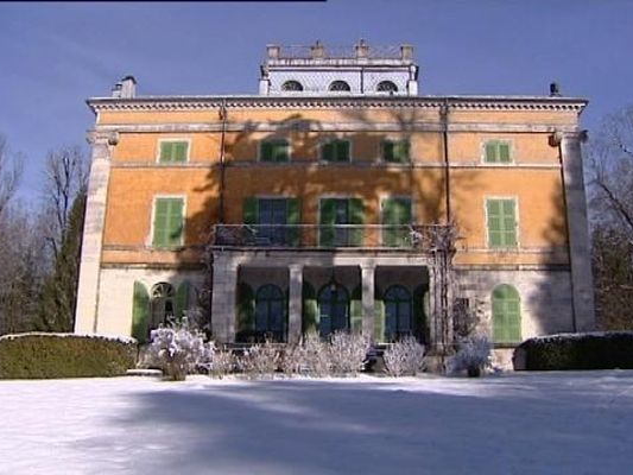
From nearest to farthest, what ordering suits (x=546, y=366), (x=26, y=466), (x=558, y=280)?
1. (x=26, y=466)
2. (x=546, y=366)
3. (x=558, y=280)

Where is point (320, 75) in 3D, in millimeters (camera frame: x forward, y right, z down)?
(35625, 183, -8301)

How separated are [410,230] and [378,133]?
4008 mm

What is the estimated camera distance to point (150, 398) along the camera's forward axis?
10506mm

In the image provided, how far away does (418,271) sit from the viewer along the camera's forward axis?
76.4 ft

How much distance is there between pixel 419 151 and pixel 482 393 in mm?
14963

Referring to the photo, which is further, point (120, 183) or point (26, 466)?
point (120, 183)

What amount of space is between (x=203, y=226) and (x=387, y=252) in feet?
21.8

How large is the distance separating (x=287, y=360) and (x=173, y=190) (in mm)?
11091

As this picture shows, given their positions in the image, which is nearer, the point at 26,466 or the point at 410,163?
the point at 26,466

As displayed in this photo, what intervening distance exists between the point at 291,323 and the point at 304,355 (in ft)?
19.6

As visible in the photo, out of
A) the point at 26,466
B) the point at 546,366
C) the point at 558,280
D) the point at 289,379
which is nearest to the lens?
the point at 26,466

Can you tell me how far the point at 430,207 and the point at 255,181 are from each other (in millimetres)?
6221

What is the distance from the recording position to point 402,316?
2334 centimetres

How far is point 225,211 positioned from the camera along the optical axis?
2449 centimetres

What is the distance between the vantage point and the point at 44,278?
3167cm

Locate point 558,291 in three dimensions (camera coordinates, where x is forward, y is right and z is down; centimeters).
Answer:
(2329, 812, 181)

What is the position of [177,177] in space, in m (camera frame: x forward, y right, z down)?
(24.97, -4.98, -2.15)

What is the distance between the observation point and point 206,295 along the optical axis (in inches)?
902

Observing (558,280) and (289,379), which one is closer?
(289,379)

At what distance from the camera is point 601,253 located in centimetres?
3281

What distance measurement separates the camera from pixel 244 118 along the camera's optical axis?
1001 inches

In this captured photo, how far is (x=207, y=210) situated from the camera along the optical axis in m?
24.5
